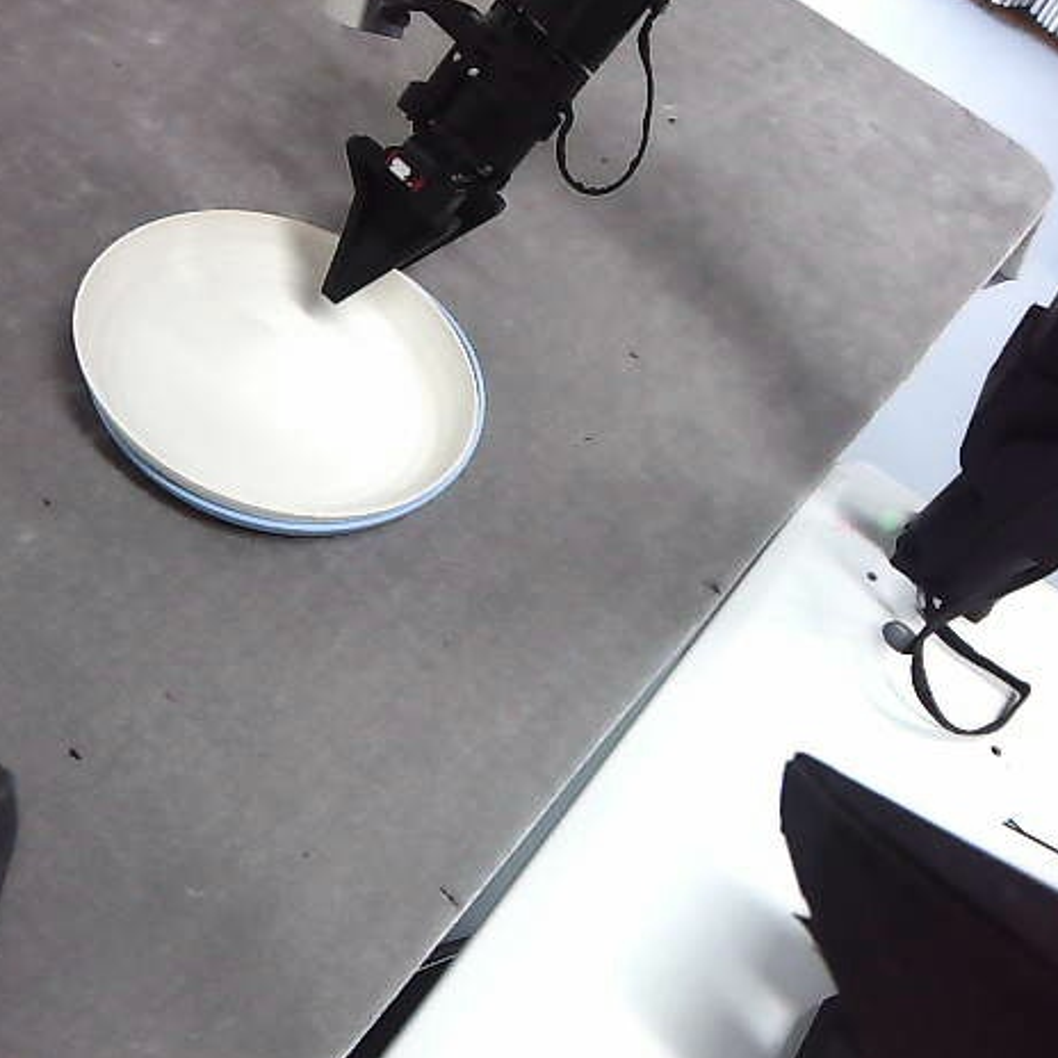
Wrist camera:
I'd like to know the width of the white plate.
20.3cm
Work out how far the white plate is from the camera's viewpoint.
52.8cm
